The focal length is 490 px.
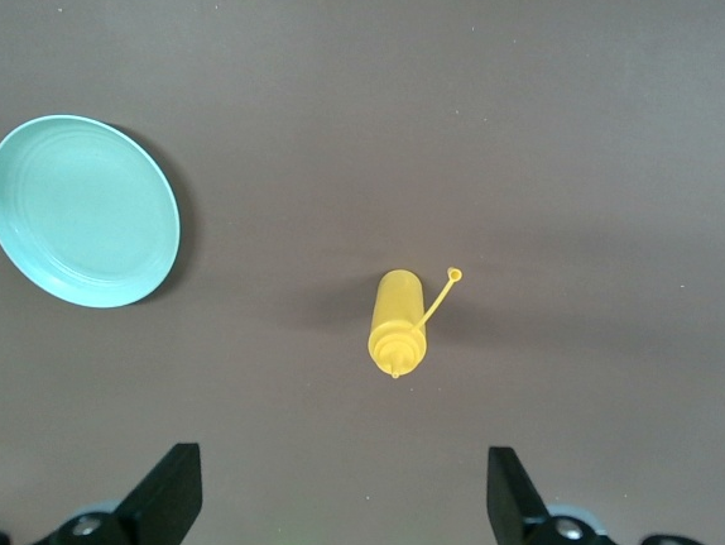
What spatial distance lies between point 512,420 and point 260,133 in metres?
0.429

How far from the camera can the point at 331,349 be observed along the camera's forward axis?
562 mm

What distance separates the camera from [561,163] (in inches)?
18.77

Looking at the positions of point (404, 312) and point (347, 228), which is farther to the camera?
point (347, 228)

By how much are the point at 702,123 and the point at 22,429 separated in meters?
0.854

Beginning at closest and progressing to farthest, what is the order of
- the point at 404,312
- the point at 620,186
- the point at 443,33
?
the point at 404,312
the point at 443,33
the point at 620,186

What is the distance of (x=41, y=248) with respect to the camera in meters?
0.540

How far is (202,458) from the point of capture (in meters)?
0.627

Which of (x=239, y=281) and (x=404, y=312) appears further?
(x=239, y=281)

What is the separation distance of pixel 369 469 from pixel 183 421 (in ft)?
0.785

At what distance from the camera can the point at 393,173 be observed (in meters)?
0.493

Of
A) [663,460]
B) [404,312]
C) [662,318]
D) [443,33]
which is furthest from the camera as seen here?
[663,460]

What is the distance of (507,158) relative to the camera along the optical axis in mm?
480

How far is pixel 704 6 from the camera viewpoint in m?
0.425

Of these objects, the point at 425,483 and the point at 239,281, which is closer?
the point at 239,281

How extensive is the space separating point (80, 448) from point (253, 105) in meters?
0.491

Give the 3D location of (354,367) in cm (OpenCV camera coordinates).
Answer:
(-0.9, 11.0, 56.7)

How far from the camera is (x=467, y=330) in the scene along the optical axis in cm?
54.0

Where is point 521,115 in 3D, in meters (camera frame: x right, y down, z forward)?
(0.153, -0.151, 0.466)

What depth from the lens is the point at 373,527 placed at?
644mm

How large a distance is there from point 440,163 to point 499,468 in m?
0.393

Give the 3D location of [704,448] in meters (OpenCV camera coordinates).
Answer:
(0.412, 0.212, 0.566)

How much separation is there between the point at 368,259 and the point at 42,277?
35.5cm
